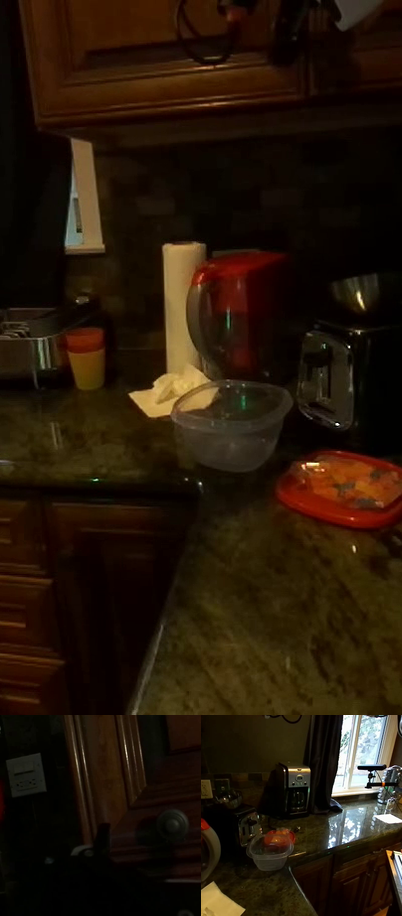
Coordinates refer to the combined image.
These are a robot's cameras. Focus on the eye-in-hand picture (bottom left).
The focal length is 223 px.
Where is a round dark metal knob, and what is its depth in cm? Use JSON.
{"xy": [173, 825], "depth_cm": 18.5}
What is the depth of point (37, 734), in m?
0.645
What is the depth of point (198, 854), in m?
0.208
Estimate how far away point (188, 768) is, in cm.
21.0
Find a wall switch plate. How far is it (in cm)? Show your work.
Location: (26, 774)
Edges: (22, 756), (30, 794)
Span in pixels = sqrt((30 - 22)^2 + (794 - 756)^2) = 39 px
Actual span: about 11.2 cm
Distance from the camera = focal length * actual span / span in pixels = 223 * 11.2 / 39 = 64.0 cm
